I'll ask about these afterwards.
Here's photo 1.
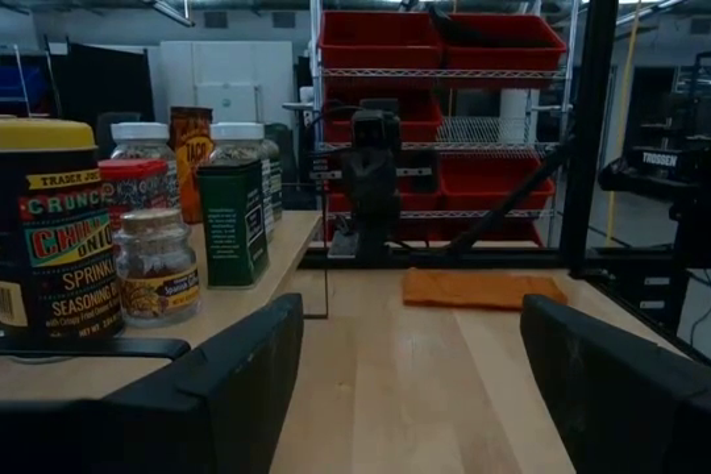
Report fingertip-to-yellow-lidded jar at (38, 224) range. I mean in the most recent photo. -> 181 millimeters.
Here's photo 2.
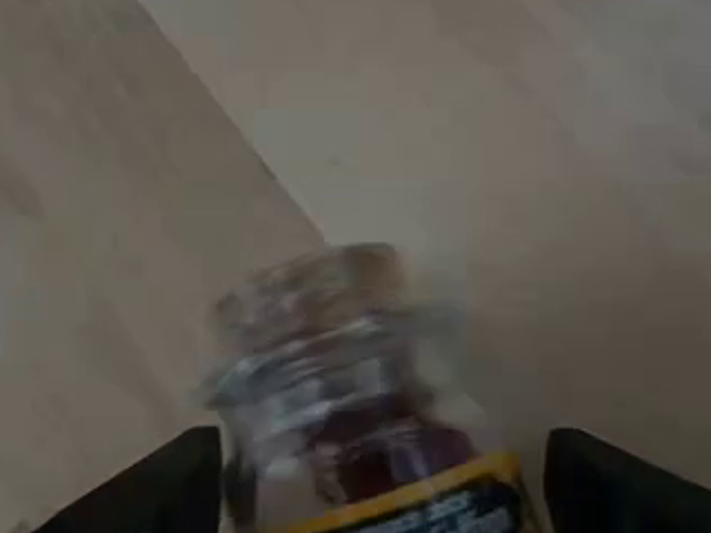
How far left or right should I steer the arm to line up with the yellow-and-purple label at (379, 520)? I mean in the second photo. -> Left: 4 millimeters.
